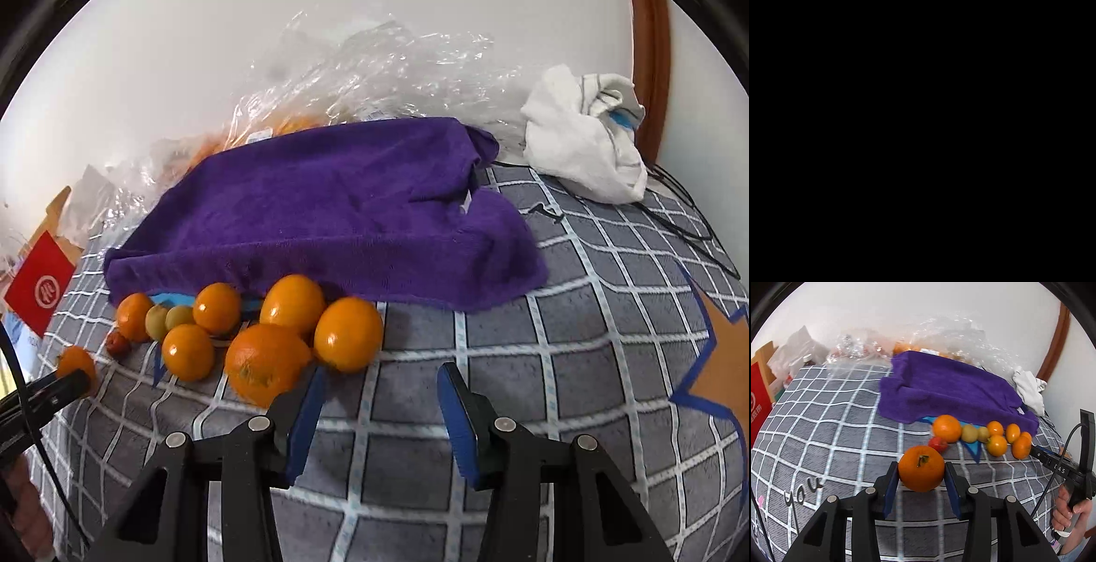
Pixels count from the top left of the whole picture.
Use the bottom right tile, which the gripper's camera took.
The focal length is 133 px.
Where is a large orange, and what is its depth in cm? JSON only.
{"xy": [921, 468], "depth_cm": 9.6}
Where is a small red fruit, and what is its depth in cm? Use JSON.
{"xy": [937, 444], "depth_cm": 15.4}
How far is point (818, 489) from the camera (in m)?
0.098
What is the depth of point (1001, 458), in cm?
18.2
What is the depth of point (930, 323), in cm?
32.9
